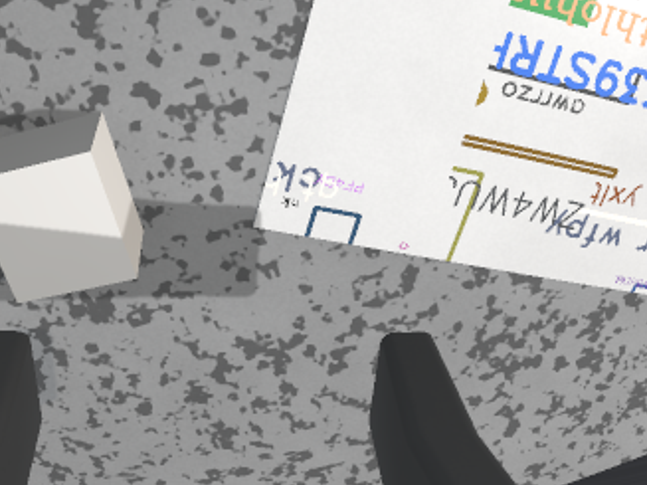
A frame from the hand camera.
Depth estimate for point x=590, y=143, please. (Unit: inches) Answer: 6.5 in.
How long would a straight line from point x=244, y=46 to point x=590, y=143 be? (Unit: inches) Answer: 2.8 in.
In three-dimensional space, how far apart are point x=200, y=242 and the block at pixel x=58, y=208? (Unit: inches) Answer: 1.3 in.
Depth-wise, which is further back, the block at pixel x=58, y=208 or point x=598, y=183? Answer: Point x=598, y=183.
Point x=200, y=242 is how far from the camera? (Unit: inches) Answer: 6.5 in.
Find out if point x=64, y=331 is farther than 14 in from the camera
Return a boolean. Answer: False
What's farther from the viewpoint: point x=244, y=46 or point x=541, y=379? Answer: Point x=541, y=379.
